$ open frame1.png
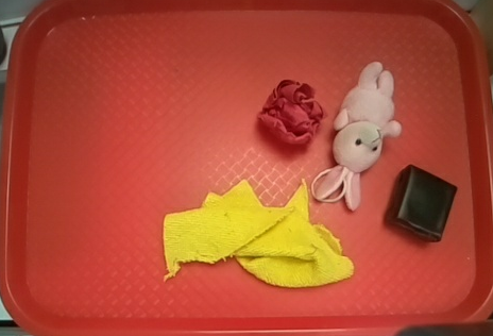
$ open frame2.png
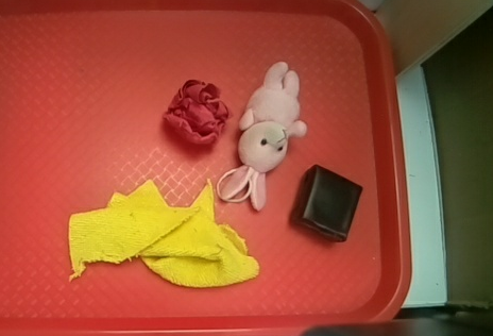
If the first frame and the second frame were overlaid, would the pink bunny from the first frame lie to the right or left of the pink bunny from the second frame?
right
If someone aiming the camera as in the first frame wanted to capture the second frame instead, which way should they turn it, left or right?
right
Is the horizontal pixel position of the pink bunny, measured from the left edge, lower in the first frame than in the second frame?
no
